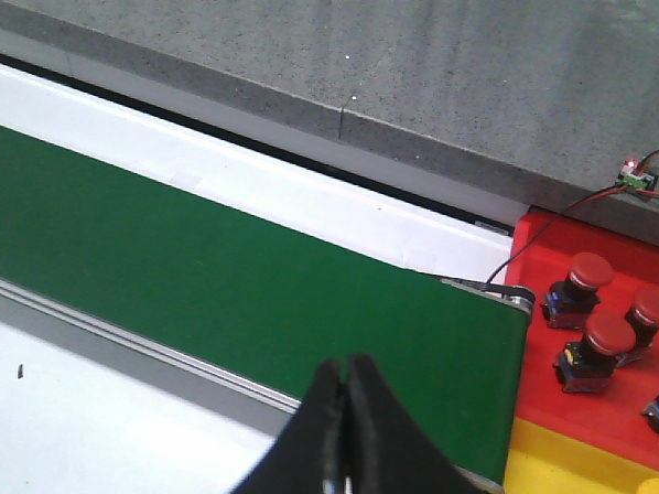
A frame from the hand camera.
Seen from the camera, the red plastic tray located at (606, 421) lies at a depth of 0.46 metres.
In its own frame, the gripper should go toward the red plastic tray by 0.22 metres right and 0.23 metres down.
